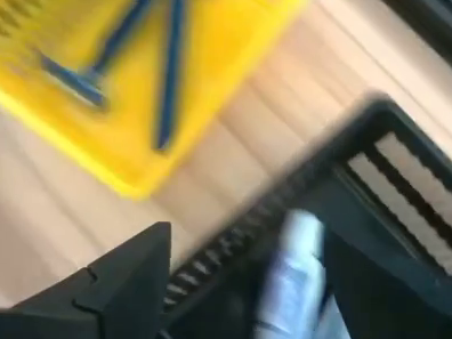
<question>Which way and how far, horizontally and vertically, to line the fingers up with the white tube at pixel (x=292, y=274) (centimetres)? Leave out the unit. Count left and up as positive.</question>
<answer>[-1.9, -3.8]</answer>
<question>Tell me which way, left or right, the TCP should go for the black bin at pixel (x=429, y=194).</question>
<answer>right</answer>
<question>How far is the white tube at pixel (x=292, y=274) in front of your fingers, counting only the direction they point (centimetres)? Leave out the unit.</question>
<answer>3.5</answer>
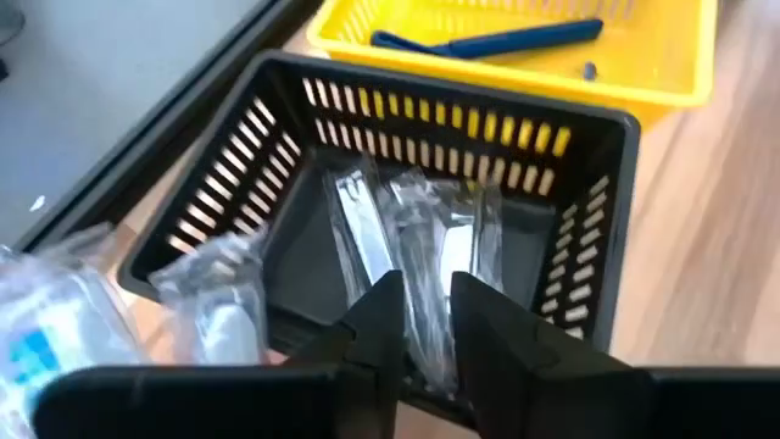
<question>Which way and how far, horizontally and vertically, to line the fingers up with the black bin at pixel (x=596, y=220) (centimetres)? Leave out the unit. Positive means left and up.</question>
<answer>[-5.7, 1.2]</answer>
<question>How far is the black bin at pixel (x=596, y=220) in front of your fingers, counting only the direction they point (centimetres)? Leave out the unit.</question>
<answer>2.7</answer>
